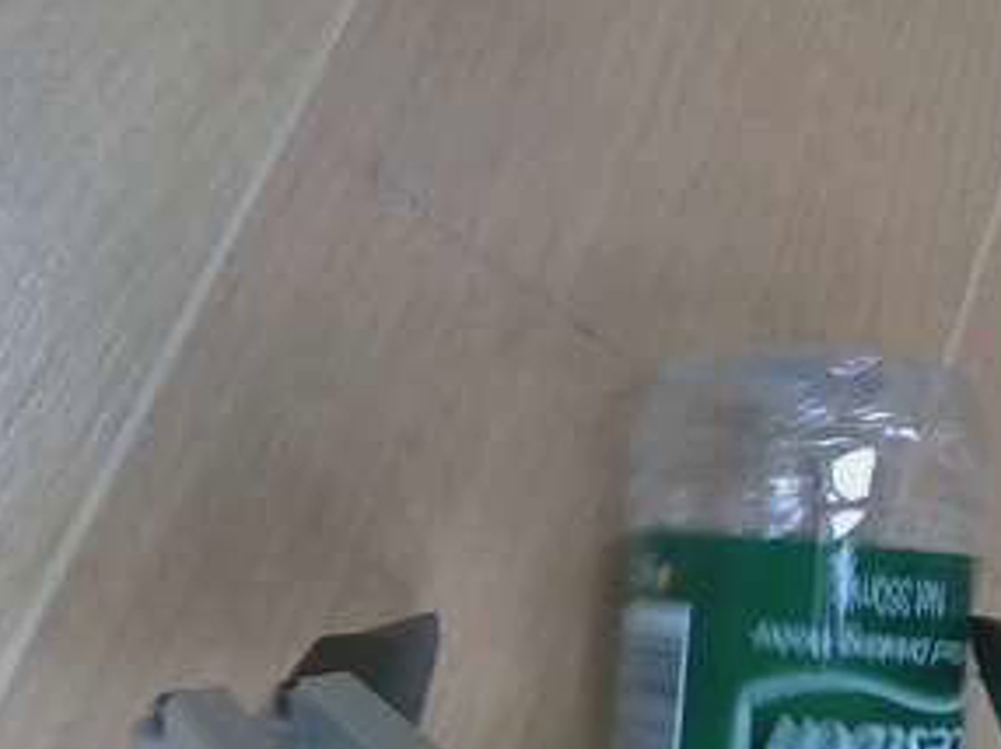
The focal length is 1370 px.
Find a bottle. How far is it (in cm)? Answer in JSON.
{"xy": [799, 505], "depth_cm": 21.7}
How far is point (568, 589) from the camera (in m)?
0.247
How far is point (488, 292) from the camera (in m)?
0.245
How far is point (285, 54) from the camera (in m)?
0.232
